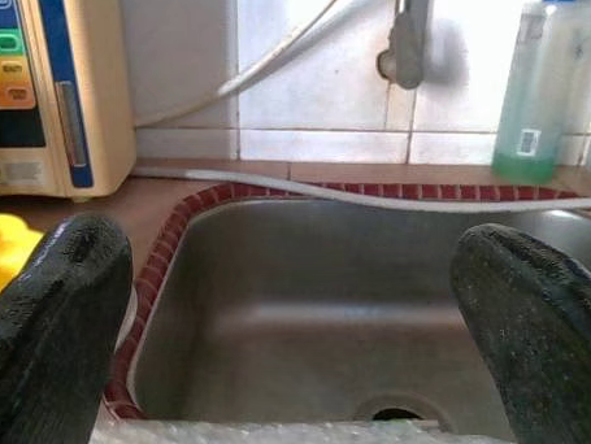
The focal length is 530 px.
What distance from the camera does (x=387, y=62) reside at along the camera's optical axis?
0.53 metres

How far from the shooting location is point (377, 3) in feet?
1.72

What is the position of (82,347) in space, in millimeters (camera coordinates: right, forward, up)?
(-31, 75, -18)

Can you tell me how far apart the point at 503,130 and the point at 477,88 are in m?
0.06

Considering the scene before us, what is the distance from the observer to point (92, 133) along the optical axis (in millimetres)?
409

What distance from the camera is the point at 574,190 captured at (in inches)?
21.07

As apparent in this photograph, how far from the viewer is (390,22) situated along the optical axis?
0.53 m

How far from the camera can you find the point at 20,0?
1.187 feet

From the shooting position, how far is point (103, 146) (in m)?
0.42

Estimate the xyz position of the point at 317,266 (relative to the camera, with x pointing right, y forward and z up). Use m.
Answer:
(0.022, 0.543, -0.046)

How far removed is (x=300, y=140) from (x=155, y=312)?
11.74 inches

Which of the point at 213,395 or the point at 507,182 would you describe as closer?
the point at 213,395

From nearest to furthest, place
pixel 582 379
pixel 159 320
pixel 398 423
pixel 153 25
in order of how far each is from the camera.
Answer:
pixel 582 379
pixel 398 423
pixel 159 320
pixel 153 25

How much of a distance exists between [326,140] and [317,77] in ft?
0.23

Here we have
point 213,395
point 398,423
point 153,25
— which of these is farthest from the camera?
point 153,25

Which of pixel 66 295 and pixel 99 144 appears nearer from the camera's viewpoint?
pixel 66 295

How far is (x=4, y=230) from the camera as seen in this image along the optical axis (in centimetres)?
30.6

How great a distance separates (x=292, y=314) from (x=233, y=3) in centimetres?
32.7

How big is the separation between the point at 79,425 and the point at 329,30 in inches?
20.35

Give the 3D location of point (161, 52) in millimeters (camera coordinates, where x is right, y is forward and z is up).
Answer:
(-140, 538, 178)

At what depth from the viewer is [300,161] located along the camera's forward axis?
0.59 metres

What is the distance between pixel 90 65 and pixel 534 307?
0.39 metres
